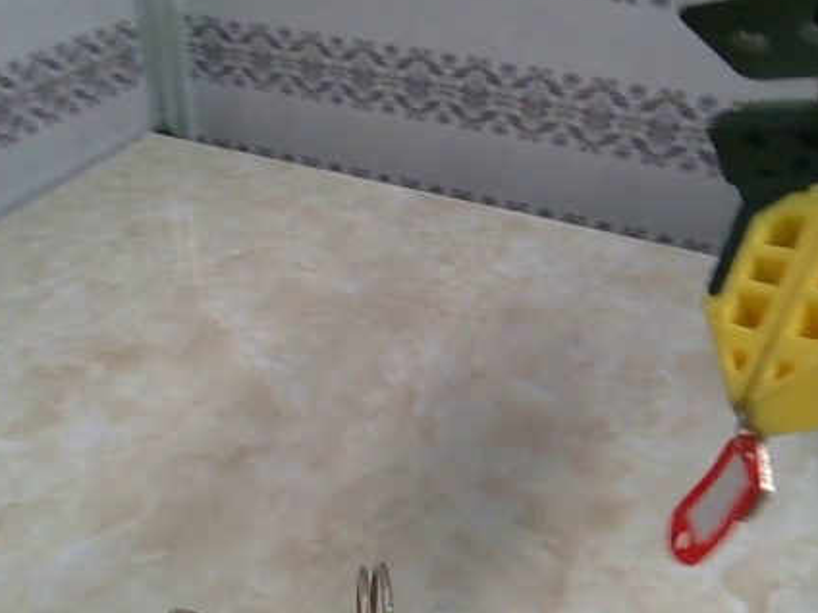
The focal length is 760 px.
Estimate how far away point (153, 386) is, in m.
0.498
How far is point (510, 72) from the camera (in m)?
0.711
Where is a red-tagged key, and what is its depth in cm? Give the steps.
Pixel: (728, 496)
Opposite edges: (701, 484), (744, 519)
Size in the image = sqrt((744 - 701)^2 + (519 - 484)^2) = 55 px
Real size: about 1.5 cm
Depth = focal length * real size / size in the image = 760 * 1.5 / 55 = 20.7 cm
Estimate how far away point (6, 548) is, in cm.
39.4
